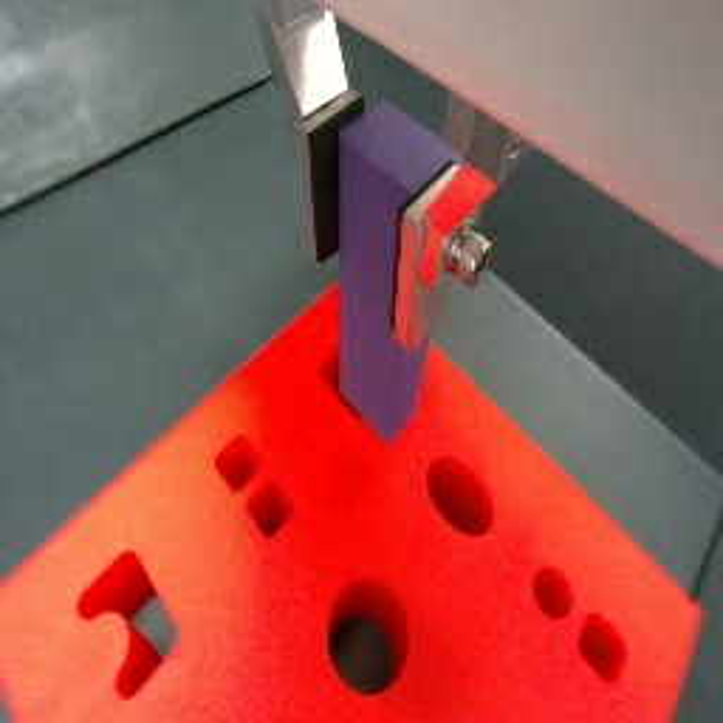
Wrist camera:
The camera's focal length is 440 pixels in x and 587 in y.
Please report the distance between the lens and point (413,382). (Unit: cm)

I'd say 18.0 cm.

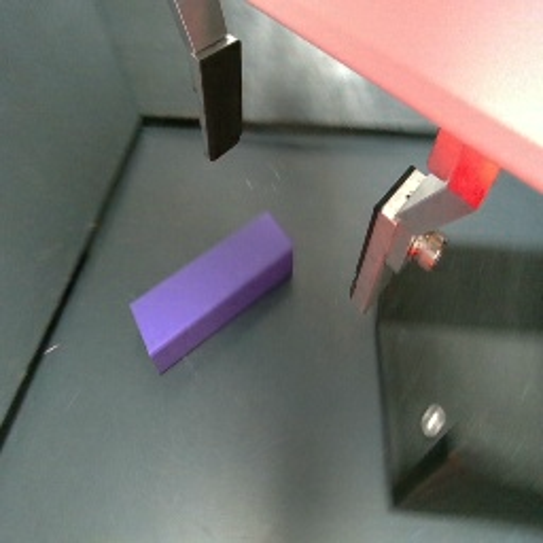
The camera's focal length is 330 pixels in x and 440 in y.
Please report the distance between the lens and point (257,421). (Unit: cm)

I'd say 18.4 cm.

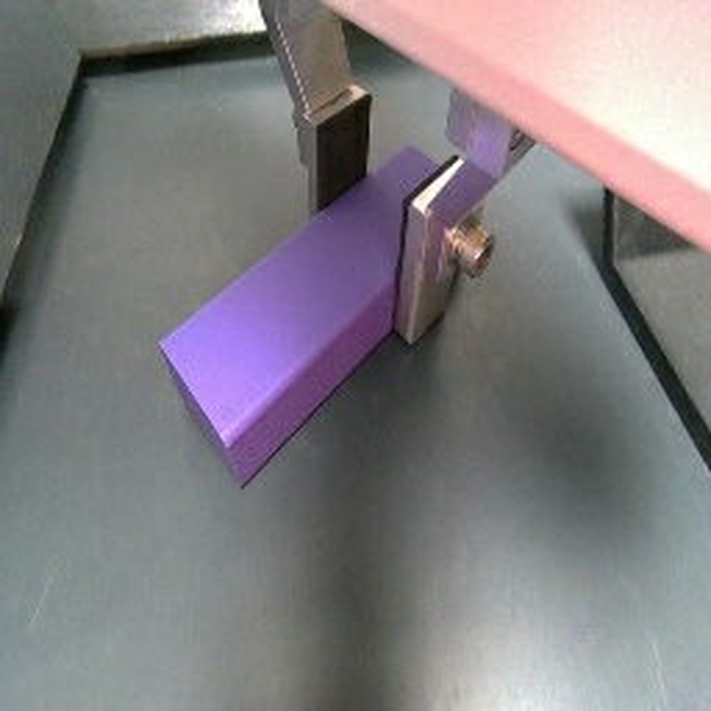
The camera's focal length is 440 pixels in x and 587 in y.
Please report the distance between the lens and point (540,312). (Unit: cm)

I'd say 14.7 cm.

